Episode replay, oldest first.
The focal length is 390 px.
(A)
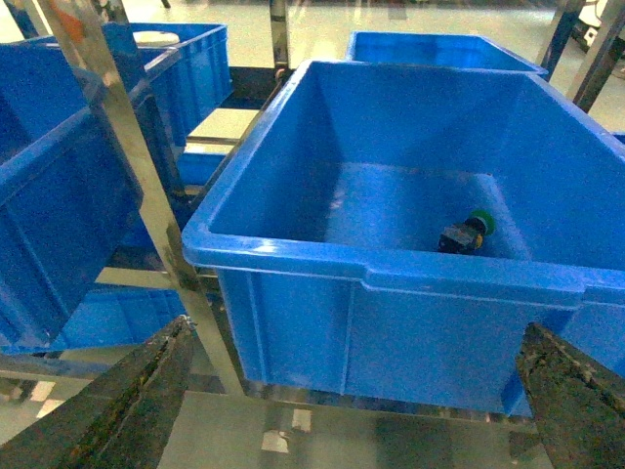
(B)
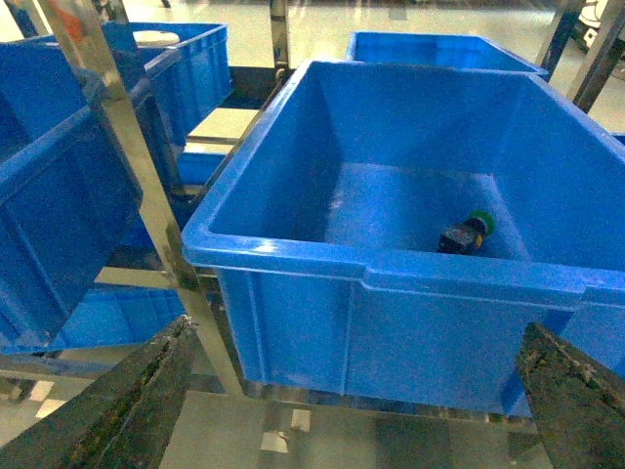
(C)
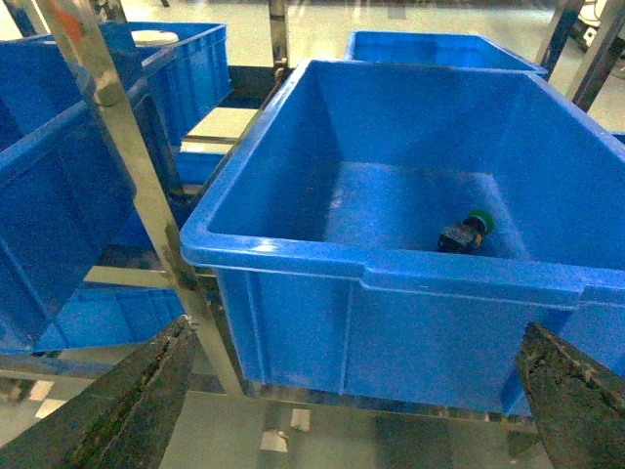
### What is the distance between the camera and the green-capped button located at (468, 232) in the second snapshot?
It's 0.488 meters away.

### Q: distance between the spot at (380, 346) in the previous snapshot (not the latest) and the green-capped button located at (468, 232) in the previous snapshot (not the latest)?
It comes to 0.263 meters.

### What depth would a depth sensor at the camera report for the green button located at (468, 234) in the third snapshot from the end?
About 0.485 meters from the camera.

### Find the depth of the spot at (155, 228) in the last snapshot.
Looks like 0.417 meters.

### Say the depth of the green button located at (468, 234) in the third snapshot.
I'd estimate 0.485 meters.

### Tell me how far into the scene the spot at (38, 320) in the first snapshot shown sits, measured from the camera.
About 0.370 meters.

